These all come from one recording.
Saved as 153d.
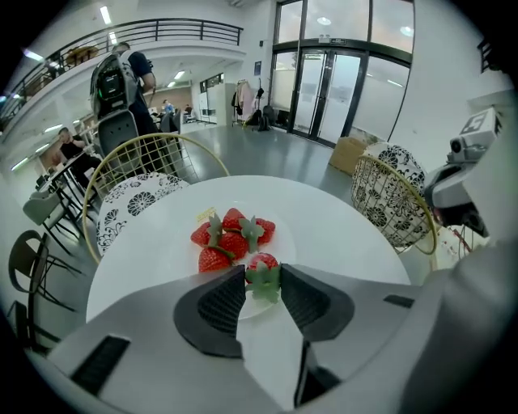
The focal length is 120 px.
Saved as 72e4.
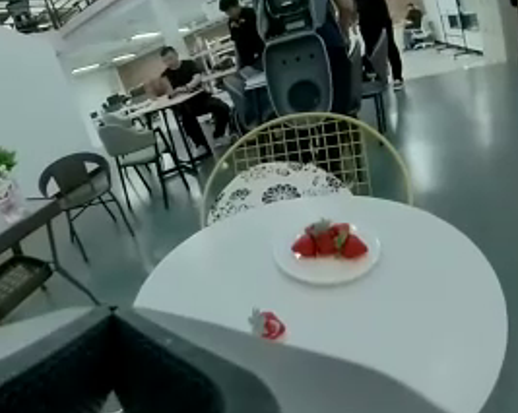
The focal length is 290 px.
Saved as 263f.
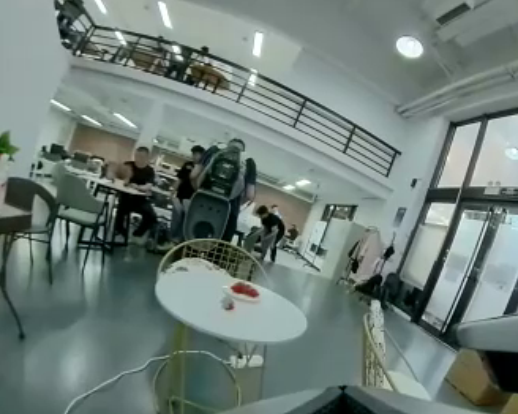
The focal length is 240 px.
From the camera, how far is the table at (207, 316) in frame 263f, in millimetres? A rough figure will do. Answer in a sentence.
That's 600 mm.
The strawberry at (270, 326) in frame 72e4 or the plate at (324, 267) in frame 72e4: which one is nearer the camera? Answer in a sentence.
It's the strawberry.
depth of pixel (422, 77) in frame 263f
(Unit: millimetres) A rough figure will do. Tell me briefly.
About 4633 mm from the camera.
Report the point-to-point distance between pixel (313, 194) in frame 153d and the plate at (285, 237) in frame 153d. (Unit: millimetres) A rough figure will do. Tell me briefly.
Looks like 133 mm.
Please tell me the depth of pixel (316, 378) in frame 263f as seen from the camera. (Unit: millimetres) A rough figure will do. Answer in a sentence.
The camera is 1397 mm from pixel (316, 378) in frame 263f.
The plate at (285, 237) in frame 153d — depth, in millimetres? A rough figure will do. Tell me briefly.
Estimated at 157 mm.
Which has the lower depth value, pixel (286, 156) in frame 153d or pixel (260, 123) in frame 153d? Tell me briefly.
Should be pixel (286, 156) in frame 153d.
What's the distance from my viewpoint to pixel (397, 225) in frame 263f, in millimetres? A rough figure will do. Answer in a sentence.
It's about 4530 mm away.
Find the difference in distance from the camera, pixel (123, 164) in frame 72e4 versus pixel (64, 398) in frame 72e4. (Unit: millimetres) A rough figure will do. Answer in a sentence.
That's about 2195 mm.
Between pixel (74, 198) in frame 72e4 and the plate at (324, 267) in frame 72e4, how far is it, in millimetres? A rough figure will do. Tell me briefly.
About 2057 mm.
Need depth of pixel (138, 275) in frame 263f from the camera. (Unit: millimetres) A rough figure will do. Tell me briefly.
2491 mm.
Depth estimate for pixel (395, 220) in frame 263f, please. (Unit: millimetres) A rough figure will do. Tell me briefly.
Roughly 4660 mm from the viewpoint.
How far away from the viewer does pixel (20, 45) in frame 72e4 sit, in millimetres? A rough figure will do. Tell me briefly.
Approximately 2462 mm.
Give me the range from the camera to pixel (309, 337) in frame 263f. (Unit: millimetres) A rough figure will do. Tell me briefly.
Close to 2071 mm.
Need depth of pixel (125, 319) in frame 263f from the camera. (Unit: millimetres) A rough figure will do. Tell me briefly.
1596 mm or so.
